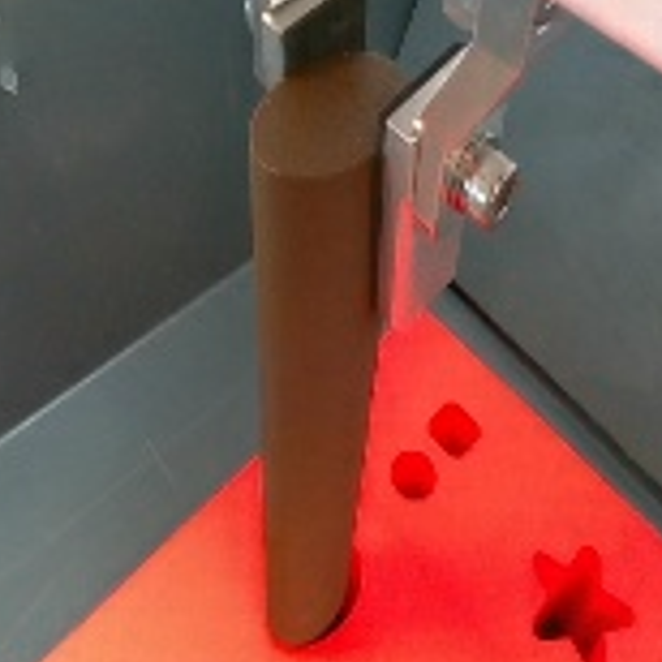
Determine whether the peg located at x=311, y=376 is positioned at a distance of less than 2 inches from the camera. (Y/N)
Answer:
N
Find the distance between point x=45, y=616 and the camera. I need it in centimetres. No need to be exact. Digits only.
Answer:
28
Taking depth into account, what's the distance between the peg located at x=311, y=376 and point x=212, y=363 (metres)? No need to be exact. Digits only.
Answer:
0.22
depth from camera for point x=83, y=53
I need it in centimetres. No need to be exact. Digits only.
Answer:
30
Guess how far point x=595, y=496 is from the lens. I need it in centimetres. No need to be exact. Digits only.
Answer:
26
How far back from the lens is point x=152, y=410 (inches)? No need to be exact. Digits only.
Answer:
13
